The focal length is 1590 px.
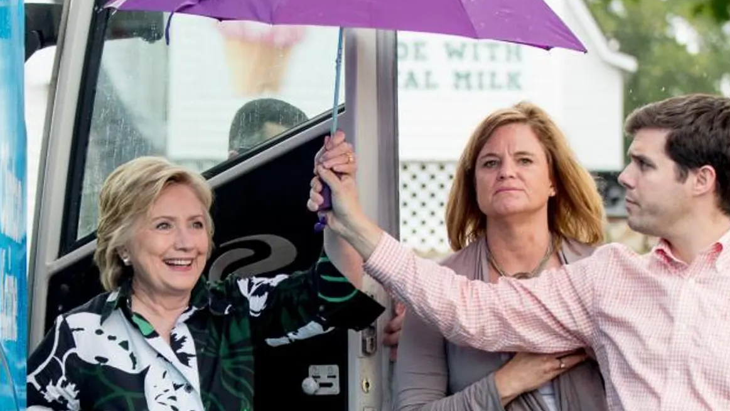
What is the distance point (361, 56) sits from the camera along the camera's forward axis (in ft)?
11.9

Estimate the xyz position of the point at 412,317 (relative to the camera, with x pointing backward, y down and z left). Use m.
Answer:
(-3.61, 0.25, -0.11)

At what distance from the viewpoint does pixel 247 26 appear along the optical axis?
415cm

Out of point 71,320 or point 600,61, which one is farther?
point 600,61

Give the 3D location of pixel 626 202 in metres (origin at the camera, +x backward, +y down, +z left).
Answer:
(-3.28, -0.01, -0.54)

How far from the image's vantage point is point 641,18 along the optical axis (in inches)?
2159

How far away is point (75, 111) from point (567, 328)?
1.57m

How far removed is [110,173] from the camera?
167 inches

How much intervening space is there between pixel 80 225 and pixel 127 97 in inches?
14.4

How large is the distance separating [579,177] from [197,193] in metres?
0.87

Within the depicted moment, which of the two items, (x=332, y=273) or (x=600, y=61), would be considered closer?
(x=332, y=273)

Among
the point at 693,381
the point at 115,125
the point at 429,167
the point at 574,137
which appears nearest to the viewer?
the point at 693,381

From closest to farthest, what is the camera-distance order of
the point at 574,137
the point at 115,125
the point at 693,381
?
1. the point at 693,381
2. the point at 115,125
3. the point at 574,137

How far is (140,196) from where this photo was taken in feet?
11.3

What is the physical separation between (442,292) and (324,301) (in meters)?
0.26

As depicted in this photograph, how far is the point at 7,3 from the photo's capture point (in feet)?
8.79

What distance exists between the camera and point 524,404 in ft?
11.5

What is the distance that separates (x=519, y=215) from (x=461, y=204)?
204mm

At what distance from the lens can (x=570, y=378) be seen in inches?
139

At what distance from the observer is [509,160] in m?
3.55

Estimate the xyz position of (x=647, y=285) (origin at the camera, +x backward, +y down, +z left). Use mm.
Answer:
(-3282, 165, -580)

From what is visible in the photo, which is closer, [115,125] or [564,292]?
[564,292]

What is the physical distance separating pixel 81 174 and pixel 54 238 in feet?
0.63
